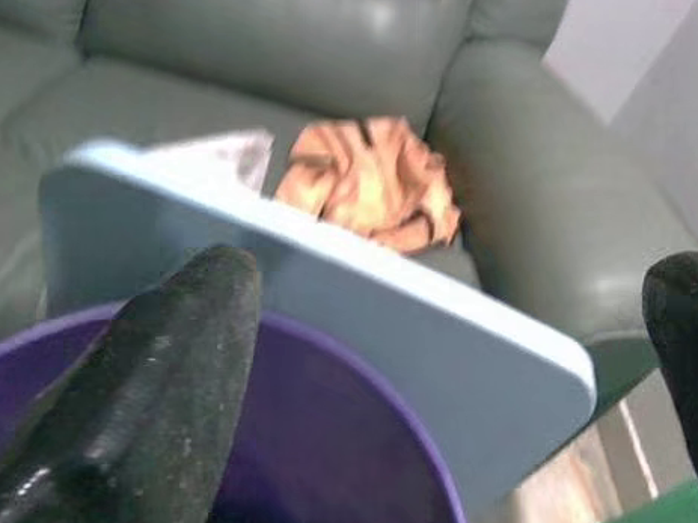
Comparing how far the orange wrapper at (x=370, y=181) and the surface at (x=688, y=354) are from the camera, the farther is the orange wrapper at (x=370, y=181).
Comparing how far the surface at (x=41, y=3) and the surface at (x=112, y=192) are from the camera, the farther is the surface at (x=41, y=3).
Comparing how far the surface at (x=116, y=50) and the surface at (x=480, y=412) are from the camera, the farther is the surface at (x=116, y=50).
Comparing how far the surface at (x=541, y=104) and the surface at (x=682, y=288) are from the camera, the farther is the surface at (x=541, y=104).
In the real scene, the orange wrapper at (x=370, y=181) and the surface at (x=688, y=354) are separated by 0.72 m, point to point.
